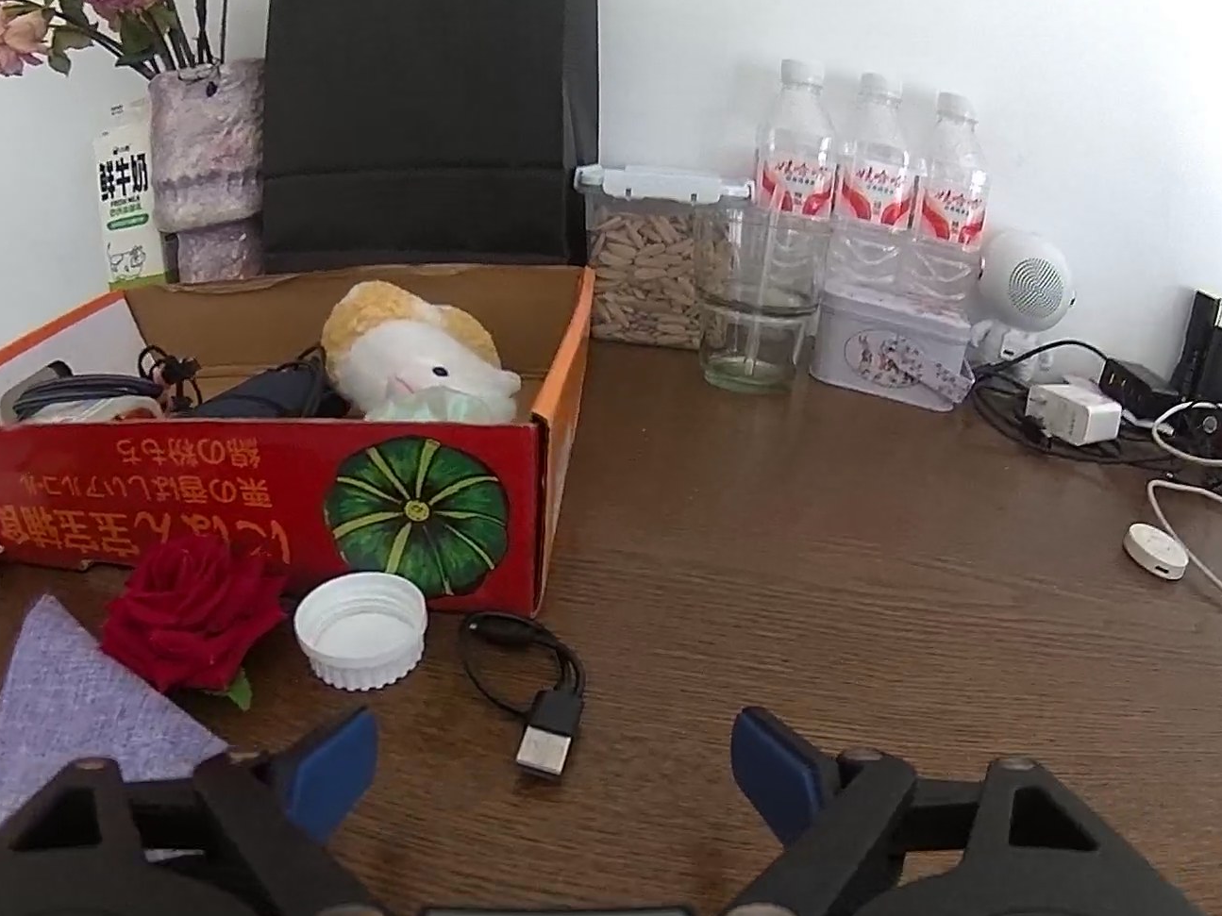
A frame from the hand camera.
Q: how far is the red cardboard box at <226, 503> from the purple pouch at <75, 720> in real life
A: 9 cm.
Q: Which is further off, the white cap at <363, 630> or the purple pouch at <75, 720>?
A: The white cap.
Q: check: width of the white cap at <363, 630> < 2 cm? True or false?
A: False.
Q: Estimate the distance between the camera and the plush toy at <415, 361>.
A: 28 cm.
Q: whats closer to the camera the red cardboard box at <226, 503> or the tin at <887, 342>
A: The red cardboard box.
